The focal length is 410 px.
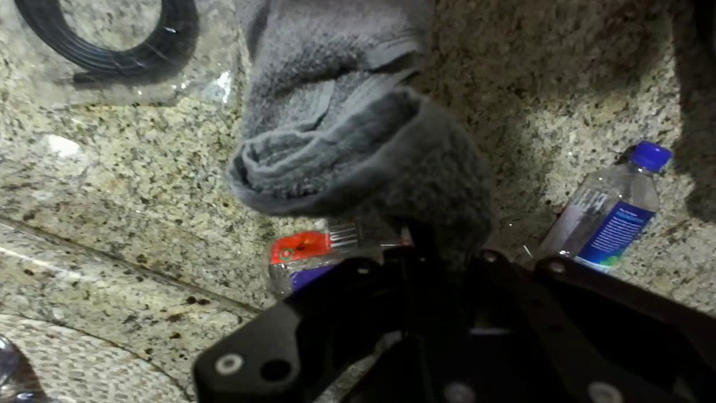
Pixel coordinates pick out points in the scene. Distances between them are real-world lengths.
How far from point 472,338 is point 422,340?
0.01m

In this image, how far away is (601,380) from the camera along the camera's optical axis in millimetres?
72

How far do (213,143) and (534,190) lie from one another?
358mm

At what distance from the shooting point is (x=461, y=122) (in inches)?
16.84

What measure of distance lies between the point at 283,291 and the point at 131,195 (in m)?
0.20

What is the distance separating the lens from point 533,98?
16.42 inches

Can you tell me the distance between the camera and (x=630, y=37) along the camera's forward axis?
392mm

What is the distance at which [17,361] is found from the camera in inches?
15.56

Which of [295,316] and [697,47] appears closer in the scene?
[295,316]

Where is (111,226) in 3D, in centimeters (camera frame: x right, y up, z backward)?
(-25.3, -2.5, -41.6)

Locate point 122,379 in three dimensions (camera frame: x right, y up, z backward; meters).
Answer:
(-0.244, -0.182, -0.419)

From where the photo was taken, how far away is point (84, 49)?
1.176ft

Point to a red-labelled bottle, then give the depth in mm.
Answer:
(302, 249), 435 mm

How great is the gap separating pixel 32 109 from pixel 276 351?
433mm

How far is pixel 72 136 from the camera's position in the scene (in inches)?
15.86

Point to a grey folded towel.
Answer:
(335, 163)

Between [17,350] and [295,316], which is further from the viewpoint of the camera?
[17,350]

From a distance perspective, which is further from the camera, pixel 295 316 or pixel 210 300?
pixel 210 300

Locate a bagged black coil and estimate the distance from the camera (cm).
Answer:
[123,62], 36.4 cm

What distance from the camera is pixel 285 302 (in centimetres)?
10.4
